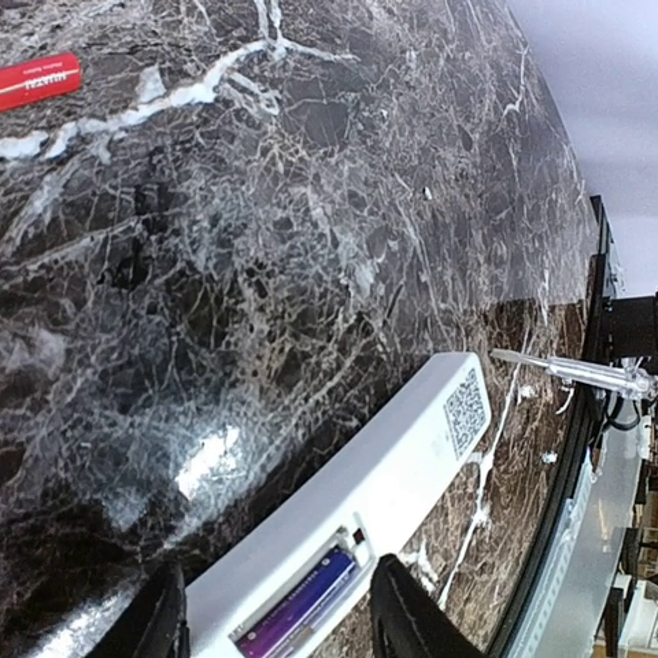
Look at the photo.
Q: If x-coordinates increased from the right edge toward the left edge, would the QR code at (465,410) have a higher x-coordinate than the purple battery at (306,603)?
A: No.
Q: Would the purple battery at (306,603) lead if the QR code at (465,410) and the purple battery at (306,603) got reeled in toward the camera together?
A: Yes.
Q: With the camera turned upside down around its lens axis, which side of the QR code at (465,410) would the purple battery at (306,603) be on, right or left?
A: Right.
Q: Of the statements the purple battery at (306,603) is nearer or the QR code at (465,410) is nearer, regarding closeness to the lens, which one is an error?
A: The QR code is nearer.
